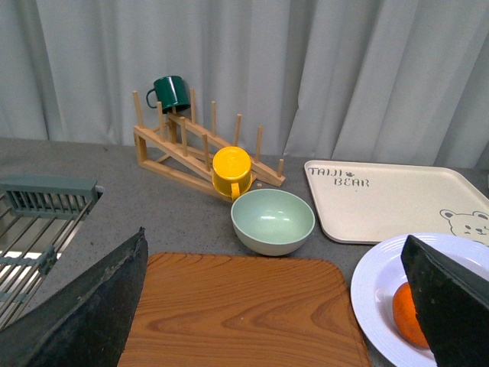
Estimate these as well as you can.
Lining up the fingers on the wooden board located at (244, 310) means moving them 1 cm left and 27 cm down.
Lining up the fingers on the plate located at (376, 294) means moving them 17 cm right and 27 cm down.
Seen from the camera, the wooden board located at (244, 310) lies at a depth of 40 cm.
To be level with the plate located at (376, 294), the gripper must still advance 21 cm.
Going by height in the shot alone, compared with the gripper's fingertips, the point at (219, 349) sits lower.
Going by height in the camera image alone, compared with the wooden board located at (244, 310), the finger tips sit higher.
